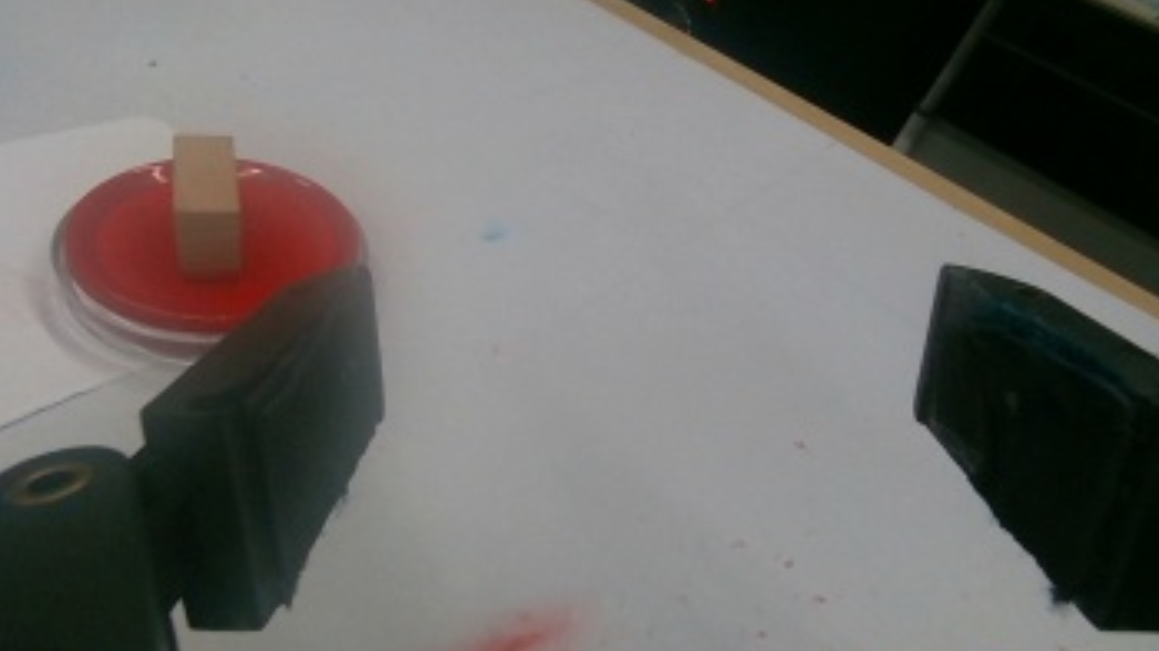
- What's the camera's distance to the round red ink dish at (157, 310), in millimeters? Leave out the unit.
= 177
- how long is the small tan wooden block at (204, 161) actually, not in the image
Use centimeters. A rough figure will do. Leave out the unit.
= 4
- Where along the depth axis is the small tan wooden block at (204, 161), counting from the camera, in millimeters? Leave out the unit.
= 189
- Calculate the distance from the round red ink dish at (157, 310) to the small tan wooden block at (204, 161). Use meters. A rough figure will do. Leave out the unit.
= 0.04
